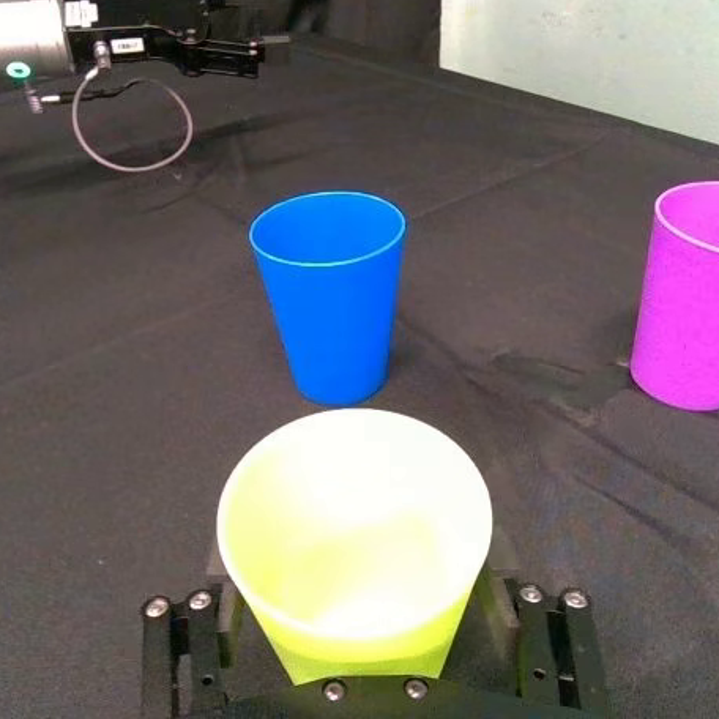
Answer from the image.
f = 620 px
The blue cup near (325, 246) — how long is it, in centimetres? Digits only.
9.3

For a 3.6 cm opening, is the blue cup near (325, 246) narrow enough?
nope

